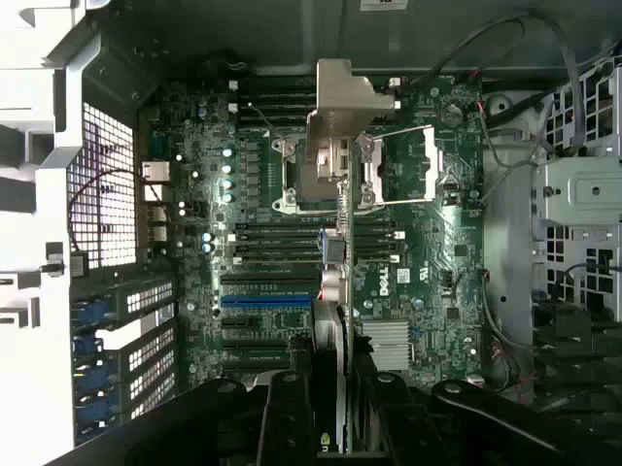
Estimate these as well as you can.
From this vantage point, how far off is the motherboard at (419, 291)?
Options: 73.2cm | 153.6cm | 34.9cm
34.9cm
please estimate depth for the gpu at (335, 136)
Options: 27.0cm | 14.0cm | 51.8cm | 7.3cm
14.0cm
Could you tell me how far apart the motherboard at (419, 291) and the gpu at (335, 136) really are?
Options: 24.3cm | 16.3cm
24.3cm
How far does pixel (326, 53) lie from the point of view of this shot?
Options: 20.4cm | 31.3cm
31.3cm
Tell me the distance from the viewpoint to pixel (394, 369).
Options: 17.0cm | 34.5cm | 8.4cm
34.5cm
